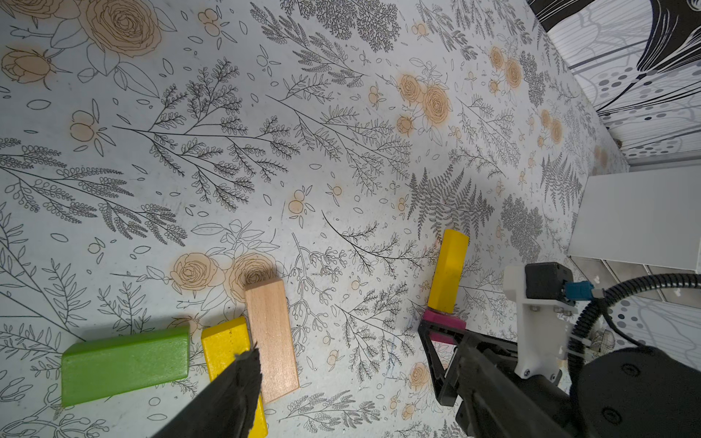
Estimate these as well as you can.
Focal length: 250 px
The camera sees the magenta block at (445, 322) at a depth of 285 mm.
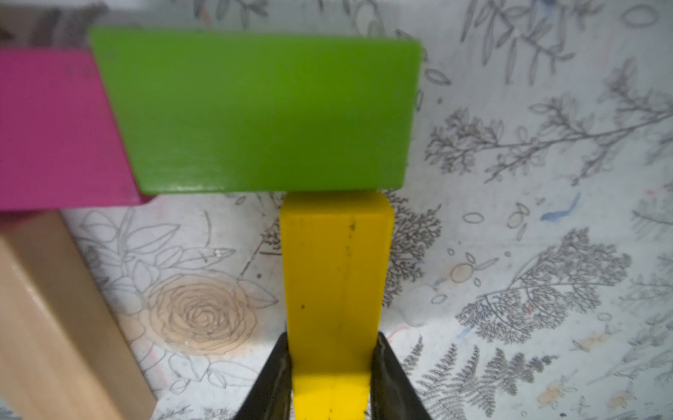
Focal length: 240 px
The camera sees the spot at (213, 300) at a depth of 85 mm.
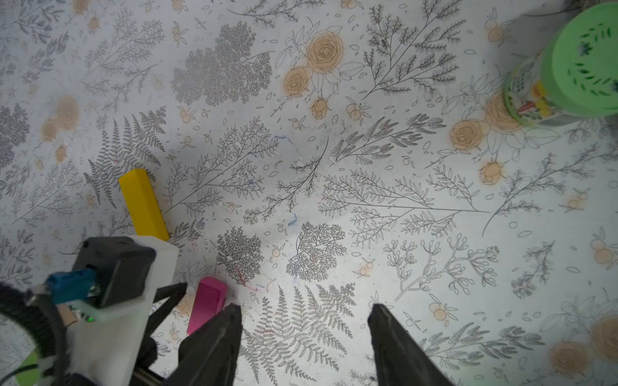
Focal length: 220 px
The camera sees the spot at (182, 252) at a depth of 269 mm.
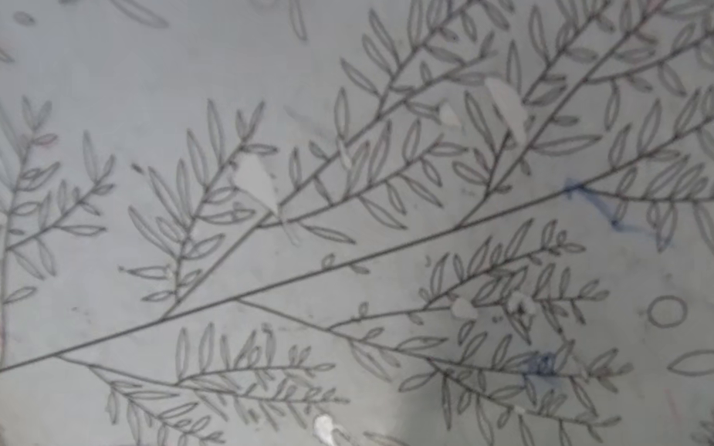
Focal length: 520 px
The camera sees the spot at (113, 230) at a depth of 113 mm.
